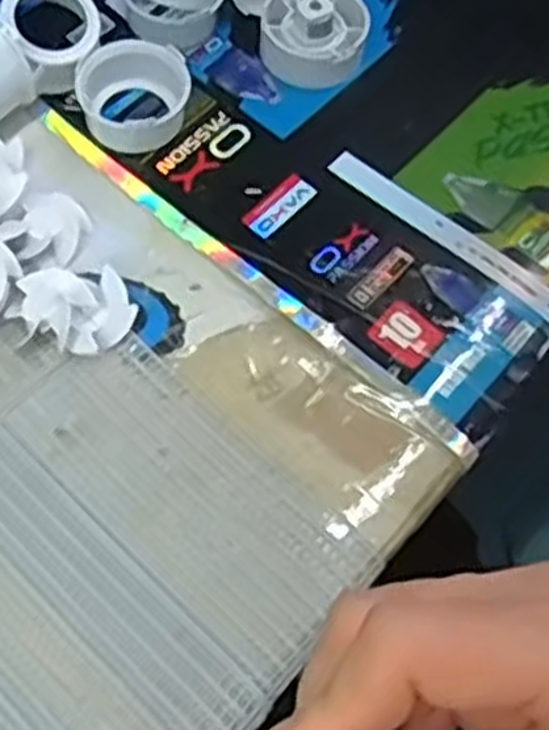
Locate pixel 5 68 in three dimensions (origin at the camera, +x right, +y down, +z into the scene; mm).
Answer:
(-121, -134, 425)

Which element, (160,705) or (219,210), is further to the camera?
(219,210)

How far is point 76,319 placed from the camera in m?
0.41

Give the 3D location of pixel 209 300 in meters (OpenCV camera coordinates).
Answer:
(-0.029, -0.029, 0.431)

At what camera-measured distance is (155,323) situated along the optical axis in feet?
1.40

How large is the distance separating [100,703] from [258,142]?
0.26 meters

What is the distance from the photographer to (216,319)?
0.43m

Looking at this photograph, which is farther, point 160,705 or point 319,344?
point 319,344

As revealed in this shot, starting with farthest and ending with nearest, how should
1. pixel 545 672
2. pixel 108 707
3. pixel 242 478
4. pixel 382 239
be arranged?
pixel 382 239 > pixel 242 478 > pixel 108 707 > pixel 545 672

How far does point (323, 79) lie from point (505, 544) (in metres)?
0.76

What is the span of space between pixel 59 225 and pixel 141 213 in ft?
0.13

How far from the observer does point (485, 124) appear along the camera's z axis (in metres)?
0.48

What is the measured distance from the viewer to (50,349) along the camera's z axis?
415mm

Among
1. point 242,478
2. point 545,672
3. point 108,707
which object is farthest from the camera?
point 242,478

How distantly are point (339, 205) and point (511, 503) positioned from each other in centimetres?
74.8

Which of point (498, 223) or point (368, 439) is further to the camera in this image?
point (498, 223)

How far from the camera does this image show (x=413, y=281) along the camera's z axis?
1.432ft

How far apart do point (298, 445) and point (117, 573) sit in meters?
0.09

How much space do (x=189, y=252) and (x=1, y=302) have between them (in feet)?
0.29

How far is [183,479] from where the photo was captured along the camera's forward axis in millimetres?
396

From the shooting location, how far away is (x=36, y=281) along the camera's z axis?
0.41 m

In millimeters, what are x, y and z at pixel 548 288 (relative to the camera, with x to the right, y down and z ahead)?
(122, -35, 439)

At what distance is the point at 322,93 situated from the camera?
48.9cm
